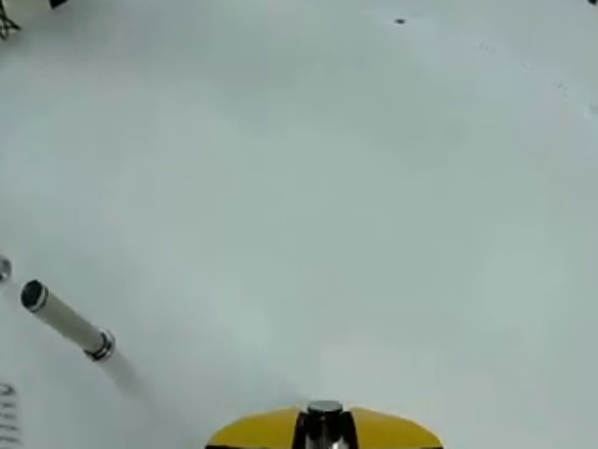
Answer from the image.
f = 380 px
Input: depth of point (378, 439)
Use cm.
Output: approx. 8.5 cm
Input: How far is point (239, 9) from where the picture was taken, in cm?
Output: approx. 36.5 cm
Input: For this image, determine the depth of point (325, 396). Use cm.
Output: approx. 14.9 cm
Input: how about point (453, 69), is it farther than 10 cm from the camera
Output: yes
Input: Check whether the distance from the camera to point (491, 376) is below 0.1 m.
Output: no
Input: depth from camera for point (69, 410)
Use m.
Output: approx. 0.139 m
